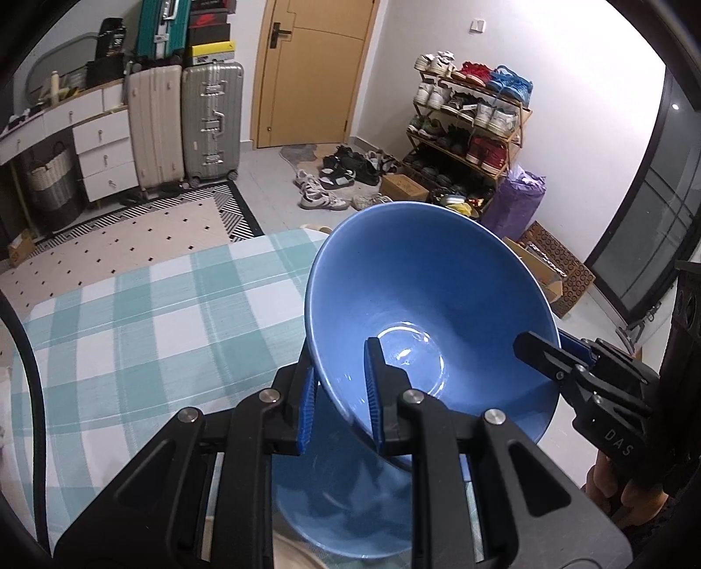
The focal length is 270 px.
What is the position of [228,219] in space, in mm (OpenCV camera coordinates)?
(-593, -279, 1284)

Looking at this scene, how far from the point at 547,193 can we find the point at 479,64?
86.5 centimetres

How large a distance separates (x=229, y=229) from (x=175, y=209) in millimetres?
410

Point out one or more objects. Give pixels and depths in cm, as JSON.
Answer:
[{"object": "loaded shoe rack", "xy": [469, 118], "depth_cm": 117.1}, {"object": "table", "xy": [131, 315], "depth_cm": 33.2}]

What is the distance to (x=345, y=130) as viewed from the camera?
2.361 metres

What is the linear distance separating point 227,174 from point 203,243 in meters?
0.673

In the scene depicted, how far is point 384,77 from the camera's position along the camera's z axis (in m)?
1.967

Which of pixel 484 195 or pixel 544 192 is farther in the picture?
pixel 484 195

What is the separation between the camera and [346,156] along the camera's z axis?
6.101 ft

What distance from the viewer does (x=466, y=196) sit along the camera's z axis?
1.325m

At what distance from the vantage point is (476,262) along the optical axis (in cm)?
17.8

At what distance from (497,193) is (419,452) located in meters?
1.453

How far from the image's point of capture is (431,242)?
0.597 ft

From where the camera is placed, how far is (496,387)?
0.517 ft

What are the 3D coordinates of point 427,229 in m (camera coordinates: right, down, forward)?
(0.058, -0.030, 0.178)

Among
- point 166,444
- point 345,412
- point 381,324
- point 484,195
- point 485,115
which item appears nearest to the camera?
point 166,444

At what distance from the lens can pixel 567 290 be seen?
1.165 meters

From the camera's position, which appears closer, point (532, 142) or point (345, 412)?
point (345, 412)
